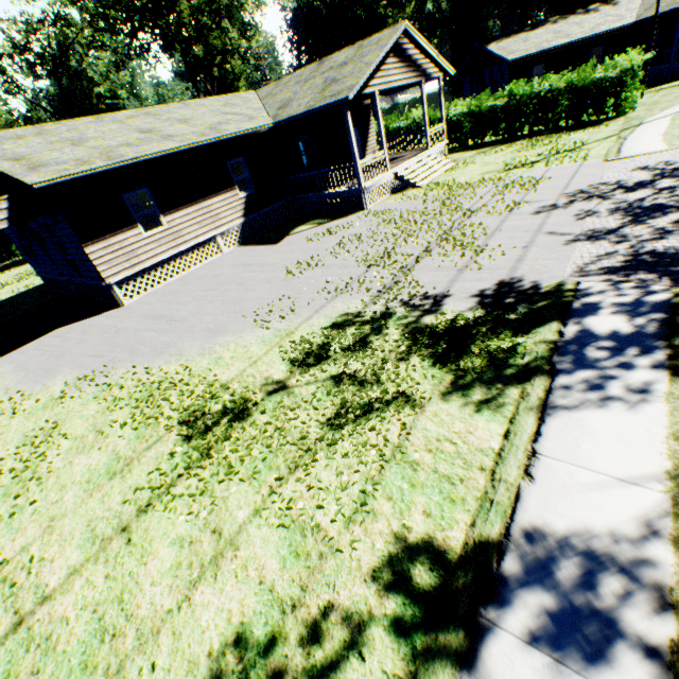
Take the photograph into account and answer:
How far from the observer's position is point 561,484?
3.50m

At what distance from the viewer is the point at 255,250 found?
49.6ft

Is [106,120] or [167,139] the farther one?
[106,120]

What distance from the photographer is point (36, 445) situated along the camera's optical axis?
6582 mm

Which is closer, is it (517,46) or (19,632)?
(19,632)

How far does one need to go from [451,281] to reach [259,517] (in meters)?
6.36

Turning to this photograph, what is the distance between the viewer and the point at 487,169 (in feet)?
55.6

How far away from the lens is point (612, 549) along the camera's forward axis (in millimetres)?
2951

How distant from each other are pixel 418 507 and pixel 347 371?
9.16 feet

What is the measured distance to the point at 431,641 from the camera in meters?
2.80

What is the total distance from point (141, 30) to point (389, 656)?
59.1 m

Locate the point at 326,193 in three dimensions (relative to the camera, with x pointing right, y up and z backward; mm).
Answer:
(-654, 7197, -16750)

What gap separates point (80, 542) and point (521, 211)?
12984mm

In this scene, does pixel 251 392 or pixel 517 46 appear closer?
pixel 251 392

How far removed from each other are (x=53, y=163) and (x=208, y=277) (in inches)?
224

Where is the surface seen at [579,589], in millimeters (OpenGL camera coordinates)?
(1971, -2050, -2785)

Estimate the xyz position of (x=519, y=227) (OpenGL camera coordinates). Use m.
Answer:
(5.14, 3.20, -9.70)

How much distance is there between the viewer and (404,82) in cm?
1703

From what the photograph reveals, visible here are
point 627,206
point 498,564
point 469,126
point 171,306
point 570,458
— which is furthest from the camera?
point 469,126

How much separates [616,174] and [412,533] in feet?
45.0

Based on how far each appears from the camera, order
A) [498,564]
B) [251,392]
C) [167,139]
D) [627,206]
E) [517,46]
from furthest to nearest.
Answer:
[517,46], [167,139], [627,206], [251,392], [498,564]

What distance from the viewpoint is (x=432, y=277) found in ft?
27.7

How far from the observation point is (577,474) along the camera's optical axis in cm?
354
